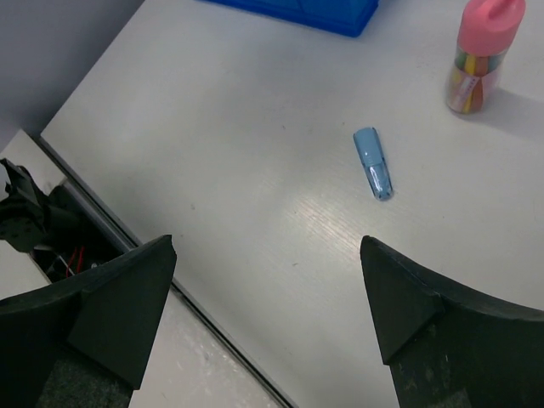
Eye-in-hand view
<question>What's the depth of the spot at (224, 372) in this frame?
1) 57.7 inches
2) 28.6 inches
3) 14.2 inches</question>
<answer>3</answer>
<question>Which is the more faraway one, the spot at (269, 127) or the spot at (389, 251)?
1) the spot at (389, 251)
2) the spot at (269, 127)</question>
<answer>2</answer>
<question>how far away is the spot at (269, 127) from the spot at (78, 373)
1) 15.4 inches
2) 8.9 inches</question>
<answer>1</answer>
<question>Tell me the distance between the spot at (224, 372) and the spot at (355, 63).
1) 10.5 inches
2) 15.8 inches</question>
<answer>2</answer>
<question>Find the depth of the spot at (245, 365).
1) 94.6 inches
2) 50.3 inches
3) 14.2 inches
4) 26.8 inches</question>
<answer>3</answer>
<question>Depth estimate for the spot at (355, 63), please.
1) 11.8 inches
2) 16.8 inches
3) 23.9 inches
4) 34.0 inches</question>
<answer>2</answer>
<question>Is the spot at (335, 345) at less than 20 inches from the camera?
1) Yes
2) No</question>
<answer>1</answer>
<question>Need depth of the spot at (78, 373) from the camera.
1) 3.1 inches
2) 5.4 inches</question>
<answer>1</answer>
